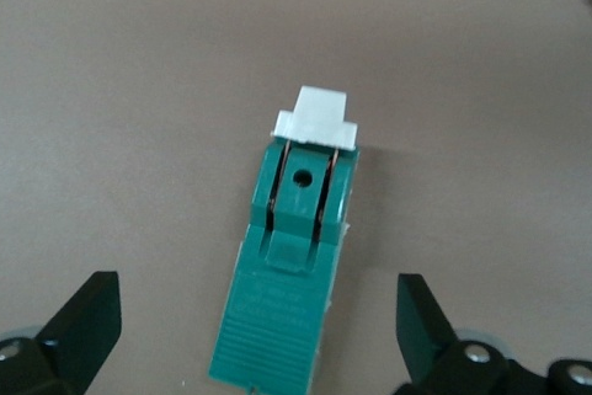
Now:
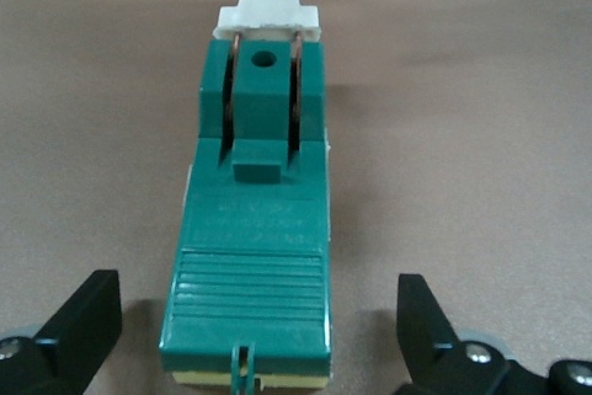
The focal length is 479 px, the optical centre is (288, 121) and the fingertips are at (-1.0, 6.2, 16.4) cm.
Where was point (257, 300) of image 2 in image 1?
[267, 360]
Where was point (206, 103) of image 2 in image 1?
[255, 210]
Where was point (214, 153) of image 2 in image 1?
[259, 238]
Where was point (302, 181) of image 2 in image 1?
[313, 277]
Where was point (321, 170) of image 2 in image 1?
[328, 271]
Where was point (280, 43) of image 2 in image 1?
[320, 157]
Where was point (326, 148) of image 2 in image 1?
[338, 250]
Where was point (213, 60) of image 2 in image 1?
[267, 165]
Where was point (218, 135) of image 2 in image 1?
[263, 225]
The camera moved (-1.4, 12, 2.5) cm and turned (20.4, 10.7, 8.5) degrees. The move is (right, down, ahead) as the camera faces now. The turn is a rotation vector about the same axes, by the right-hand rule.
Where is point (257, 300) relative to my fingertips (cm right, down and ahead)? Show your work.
In image 1: (267, 360)
Lens distortion: small
Without the rotation = (267, 360) rotated by (-20.4, -10.7, -8.5) degrees = (218, 652)
Parallax in y = 652 - 300 = 352 px
Pixels from centre = 652 - 121 = 531 px
Depth = (focal length × move down - pixels from centre × move ahead) / parallax = (479 × 12 - 531 × 2.5) / 352 = (5748 - 1327.5) / 352 = 4420.5 / 352 = 12.6 cm
Right of the camera = (x - centre x) × depth / focal length = (257 - 288) × 12.6 / 479 = -0.8 cm
Down from the camera = (y - centre y) × depth / focal length = (300 - 121) × 12.6 / 479 = 4.7 cm
Offset = (right, down, depth) - fingertips = (-0.8, 4.7, 12.6) - (-1.0, 6.2, 16.4) = (0.2, -1.5, -3.8) cm
Would closing now pinch that exact spot? maybe
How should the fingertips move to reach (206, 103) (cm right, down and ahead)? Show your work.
In image 1: (255, 210)
Lens distortion: small
Without the rotation = (255, 210) rotated by (-20.4, -10.7, -8.5) degrees = (181, 427)
Parallax in y = 427 - 103 = 324 px
Pixels from centre = 427 - 121 = 306 px
Depth = (focal length × move down - pixels from centre × move ahead) / parallax = (479 × 12 - 306 × 2.5) / 324 = (5748 - 765) / 324 = 4983 / 324 = 15.4 cm
Right of the camera = (x - centre x) × depth / focal length = (206 - 288) × 15.4 / 479 = -2.6 cm
Down from the camera = (y - centre y) × depth / focal length = (103 - 121) × 15.4 / 479 = -0.6 cm
Offset = (right, down, depth) - fingertips = (-2.6, -0.6, 15.4) - (-1.0, 6.2, 16.4) = (-1.6, -6.8, -1.0) cm
Would closing now pinch that exact spot? no
